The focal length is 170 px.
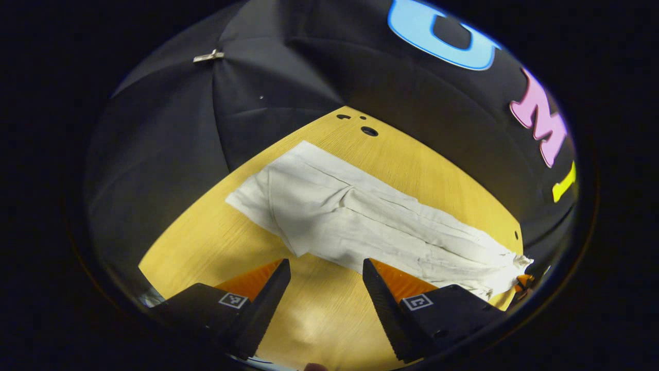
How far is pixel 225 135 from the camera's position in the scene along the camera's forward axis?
48.9 cm

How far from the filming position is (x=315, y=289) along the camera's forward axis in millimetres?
160

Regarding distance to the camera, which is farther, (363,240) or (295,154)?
(295,154)

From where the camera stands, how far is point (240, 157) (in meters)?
0.587

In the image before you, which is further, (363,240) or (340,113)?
(340,113)

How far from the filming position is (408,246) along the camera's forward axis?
0.219 meters

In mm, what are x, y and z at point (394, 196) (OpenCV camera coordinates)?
(121, 18, 286)

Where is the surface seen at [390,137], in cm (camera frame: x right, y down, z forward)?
(19.0, -17.4, 45.8)

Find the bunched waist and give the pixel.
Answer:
(507, 260)

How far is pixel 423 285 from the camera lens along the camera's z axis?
0.252 feet

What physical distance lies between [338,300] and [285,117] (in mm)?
626

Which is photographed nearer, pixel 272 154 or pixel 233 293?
pixel 233 293

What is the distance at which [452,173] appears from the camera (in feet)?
1.399

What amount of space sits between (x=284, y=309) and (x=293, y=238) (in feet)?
0.345

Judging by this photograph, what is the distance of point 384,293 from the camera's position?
7.9 cm

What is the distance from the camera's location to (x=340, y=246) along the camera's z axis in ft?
0.670

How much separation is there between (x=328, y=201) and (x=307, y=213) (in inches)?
1.60

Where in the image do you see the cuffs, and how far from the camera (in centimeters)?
[258, 192], 22.9 centimeters

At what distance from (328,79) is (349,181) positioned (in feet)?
1.479
